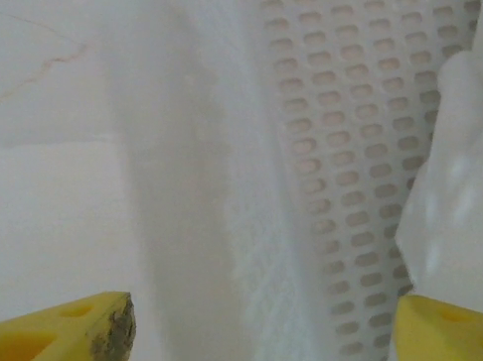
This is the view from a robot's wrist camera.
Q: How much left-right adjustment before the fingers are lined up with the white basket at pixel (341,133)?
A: Looks like 1.4 inches to the right.
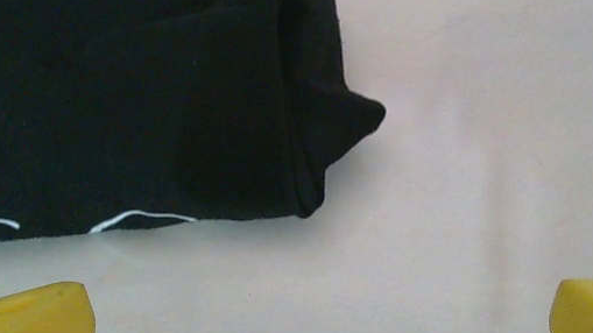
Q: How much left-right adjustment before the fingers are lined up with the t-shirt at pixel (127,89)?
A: Looks like 2.8 inches to the left.
